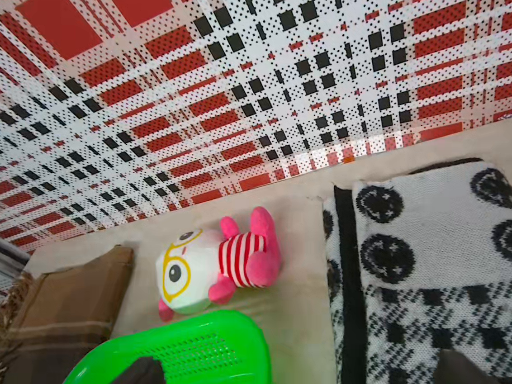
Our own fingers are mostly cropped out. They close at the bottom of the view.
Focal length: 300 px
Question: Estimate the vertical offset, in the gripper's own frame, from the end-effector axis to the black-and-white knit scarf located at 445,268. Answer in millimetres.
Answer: The gripper should go 130 millimetres down.

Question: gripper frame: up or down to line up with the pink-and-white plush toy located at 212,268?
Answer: It's down.

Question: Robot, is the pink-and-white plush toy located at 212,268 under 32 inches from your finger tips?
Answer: yes

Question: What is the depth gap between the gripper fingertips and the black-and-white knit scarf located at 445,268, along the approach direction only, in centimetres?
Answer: About 22.7 centimetres, forward only.

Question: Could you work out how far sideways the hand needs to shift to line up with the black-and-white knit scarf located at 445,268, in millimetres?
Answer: Around 177 millimetres to the right.

